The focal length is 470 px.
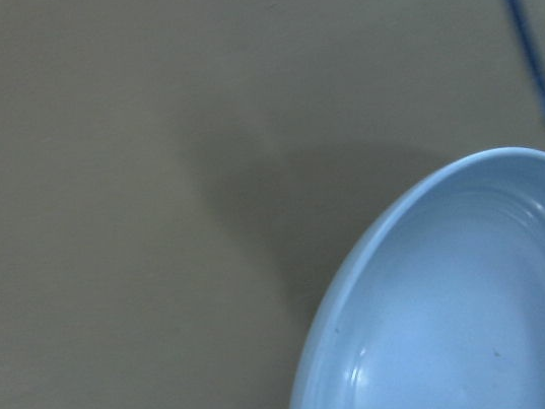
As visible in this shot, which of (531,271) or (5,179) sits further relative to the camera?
(531,271)

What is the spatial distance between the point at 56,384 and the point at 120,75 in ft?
0.396

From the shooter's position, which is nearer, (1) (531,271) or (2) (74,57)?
(2) (74,57)

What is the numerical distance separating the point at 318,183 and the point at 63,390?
0.130 metres

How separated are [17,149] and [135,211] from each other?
4.8cm

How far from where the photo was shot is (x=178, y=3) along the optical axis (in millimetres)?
182

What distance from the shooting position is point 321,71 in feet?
0.651

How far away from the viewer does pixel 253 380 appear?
7.73 inches

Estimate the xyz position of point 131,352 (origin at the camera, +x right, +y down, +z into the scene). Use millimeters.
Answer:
(-55, 58, 184)

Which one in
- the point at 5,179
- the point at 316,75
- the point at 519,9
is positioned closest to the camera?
the point at 5,179

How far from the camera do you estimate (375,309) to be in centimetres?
19.3

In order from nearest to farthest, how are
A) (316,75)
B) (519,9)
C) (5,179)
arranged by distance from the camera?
(5,179), (316,75), (519,9)

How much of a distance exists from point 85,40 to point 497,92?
18.0cm

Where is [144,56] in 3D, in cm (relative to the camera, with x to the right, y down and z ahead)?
(-4.9, -5.7, 18.0)

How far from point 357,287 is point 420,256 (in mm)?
34

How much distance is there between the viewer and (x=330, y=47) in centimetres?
19.9

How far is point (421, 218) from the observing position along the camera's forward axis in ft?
0.650

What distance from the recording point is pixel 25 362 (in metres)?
0.175

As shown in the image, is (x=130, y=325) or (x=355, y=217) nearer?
(x=130, y=325)

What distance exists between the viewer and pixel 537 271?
226mm

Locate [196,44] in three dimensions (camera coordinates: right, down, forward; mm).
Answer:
(-30, -63, 185)

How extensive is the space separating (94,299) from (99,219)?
3.1 cm

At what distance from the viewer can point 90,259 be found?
179mm
